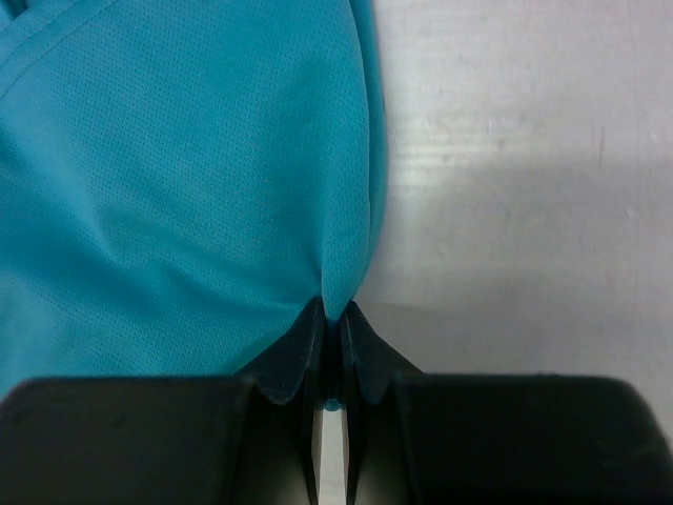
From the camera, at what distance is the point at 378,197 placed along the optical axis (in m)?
0.134

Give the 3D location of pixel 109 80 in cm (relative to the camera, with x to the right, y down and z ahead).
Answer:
(-7.9, -6.2, 14.6)

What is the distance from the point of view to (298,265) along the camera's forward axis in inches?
5.50

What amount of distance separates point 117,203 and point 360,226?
0.090 metres

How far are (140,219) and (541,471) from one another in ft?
0.495

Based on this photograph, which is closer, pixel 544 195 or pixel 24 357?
pixel 544 195

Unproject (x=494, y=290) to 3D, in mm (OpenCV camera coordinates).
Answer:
(53, 12, 135)

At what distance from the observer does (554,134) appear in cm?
12.3

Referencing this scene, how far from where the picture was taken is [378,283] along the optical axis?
0.144 m

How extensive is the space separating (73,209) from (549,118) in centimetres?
17.0

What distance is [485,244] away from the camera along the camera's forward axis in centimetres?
13.3

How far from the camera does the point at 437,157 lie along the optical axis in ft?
0.436

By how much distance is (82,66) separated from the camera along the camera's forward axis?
14.8 cm

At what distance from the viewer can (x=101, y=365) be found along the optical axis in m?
0.158

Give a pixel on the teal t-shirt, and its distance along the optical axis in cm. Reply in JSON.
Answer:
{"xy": [179, 189], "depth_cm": 14.5}

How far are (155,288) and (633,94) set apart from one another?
166 mm

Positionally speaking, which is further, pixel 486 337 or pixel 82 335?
pixel 82 335

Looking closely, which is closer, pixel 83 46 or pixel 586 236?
pixel 586 236
